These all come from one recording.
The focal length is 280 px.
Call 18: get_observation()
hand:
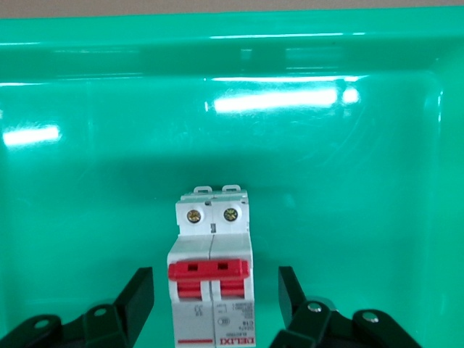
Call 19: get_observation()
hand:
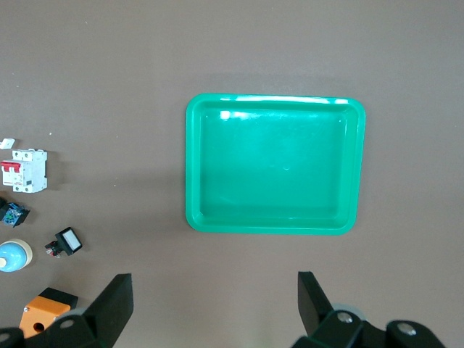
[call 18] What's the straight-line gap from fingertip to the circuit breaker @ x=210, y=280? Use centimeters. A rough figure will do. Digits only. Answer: 5
